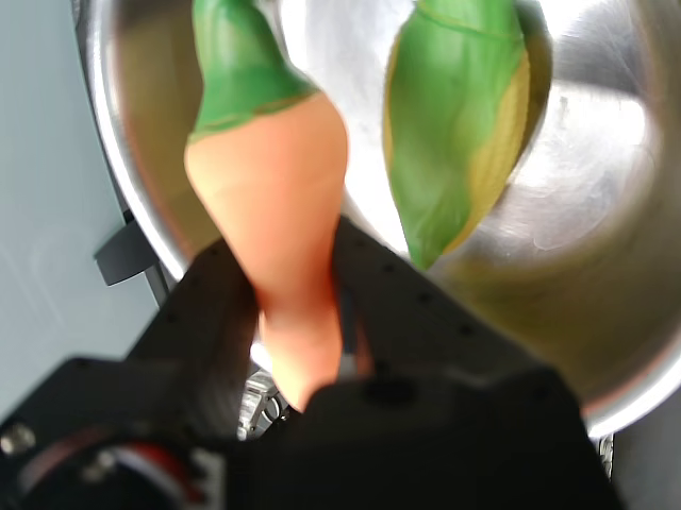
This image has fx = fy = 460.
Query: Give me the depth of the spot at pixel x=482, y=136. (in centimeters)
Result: About 14cm
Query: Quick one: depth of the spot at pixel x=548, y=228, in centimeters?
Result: About 18cm
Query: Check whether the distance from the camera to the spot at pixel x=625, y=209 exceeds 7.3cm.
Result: Yes
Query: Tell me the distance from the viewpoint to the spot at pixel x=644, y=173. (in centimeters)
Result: About 13cm
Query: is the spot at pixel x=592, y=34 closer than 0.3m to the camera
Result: Yes
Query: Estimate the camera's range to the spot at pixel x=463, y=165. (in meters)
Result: About 0.15m
